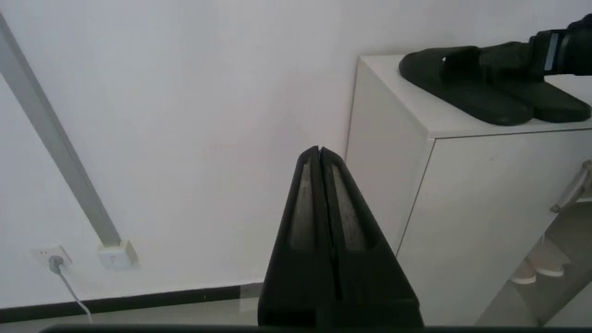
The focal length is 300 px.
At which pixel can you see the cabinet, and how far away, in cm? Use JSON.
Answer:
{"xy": [462, 222], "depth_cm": 39.7}

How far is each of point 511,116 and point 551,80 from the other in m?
0.176

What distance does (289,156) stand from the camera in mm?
641

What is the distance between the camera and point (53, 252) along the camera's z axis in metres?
0.739

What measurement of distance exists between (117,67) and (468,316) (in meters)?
0.806

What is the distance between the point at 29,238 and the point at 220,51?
2.108 ft

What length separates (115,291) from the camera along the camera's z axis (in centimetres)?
86.0

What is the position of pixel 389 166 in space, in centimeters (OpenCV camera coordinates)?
(13.1, -0.5, 41.8)

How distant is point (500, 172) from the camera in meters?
0.346

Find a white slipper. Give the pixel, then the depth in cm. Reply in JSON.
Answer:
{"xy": [542, 271], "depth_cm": 62.9}

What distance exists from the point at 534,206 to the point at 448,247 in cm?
12.0

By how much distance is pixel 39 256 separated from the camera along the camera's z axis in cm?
74.3

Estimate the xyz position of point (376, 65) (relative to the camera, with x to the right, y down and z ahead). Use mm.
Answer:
(129, -165, 477)

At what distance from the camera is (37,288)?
0.818 metres

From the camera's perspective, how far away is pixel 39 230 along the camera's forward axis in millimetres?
692

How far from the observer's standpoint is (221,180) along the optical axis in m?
0.660

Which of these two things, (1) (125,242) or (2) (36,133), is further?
(1) (125,242)

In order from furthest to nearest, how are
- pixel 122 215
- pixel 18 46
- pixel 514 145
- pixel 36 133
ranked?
1. pixel 122 215
2. pixel 36 133
3. pixel 18 46
4. pixel 514 145

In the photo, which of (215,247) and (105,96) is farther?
(215,247)
